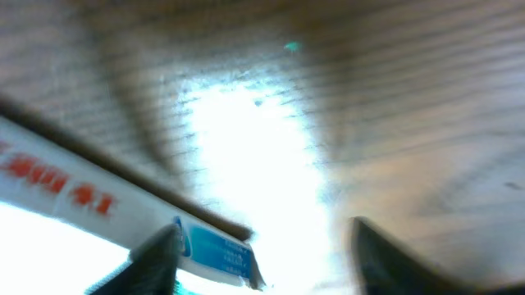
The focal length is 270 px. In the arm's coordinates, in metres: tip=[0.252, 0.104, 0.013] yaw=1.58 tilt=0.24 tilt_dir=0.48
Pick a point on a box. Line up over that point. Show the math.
Box: at (82, 197)
Going straight down, the gripper lands at: (253, 190)
Gap right in the image ≈ -0.054 m
Gap up in the image ≈ 0.022 m (as if seen from straight overhead; perspective puts the point's pixel below the landing spot)
Image right, in the arm's axes = (cos(yaw), sin(yaw)) = (cos(1.58), sin(1.58)) = (-0.009, 1.000)
Image up, in the arm's axes = (-sin(yaw), cos(yaw)) = (-1.000, -0.009)
Move = gap right × image right + gap up × image up = -0.054 × (-0.009, 1.000) + 0.022 × (-1.000, -0.009) = (-0.022, -0.054) m
Target = tip + move = (0.252, 0.104) + (-0.022, -0.054) = (0.230, 0.050) m
Distance to move = √((-0.022)² + (-0.054)²) = 0.058 m
Already lined up (within 0.02 m)? 0.058 ≥ 0.02, so no
